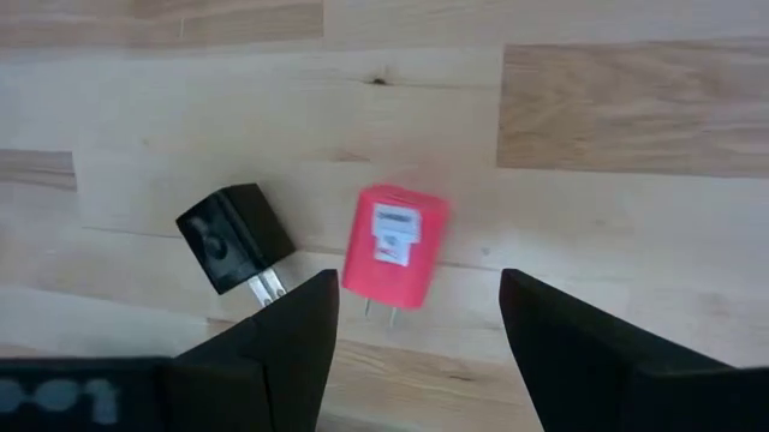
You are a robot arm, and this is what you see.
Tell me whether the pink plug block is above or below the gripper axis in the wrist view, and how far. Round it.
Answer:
up: 0.01 meters
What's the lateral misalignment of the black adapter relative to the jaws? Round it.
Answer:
left: 0.07 meters
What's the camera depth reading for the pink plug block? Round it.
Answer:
about 0.14 meters
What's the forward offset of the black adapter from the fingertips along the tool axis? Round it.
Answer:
about 0.05 meters
